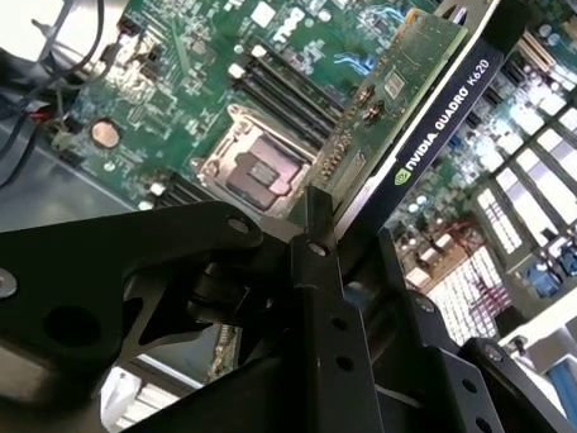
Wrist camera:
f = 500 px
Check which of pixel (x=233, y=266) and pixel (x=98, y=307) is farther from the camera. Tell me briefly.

Pixel (x=233, y=266) is the farther one.

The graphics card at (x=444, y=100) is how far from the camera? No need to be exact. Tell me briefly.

Close to 12 cm.

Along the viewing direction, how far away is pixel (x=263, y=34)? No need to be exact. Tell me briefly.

Estimated at 36 cm.

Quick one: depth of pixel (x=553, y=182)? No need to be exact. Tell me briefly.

32 cm, roughly.

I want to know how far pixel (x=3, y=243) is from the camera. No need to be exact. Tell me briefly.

Looks like 8 cm.

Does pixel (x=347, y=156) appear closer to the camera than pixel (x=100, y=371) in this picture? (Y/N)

N.

